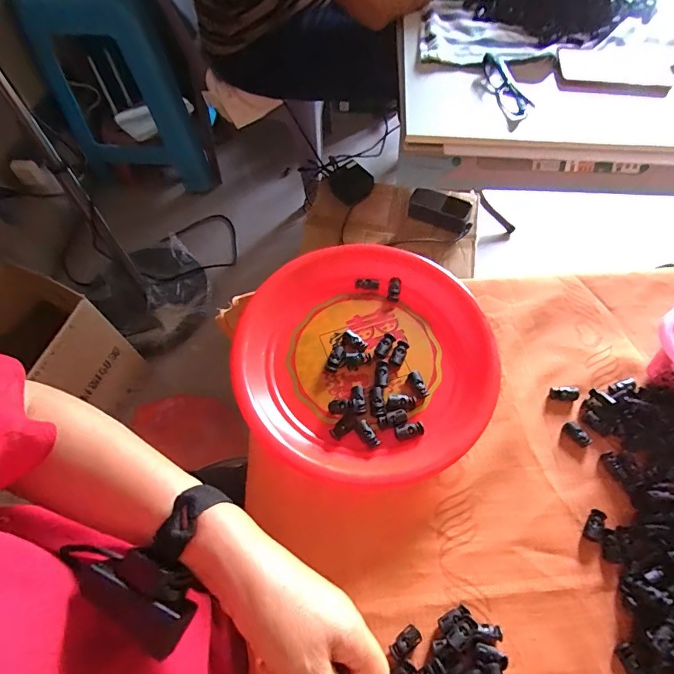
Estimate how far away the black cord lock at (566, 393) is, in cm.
45.3
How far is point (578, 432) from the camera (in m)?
0.429
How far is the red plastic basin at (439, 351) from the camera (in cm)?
45.0
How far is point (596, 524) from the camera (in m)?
0.390
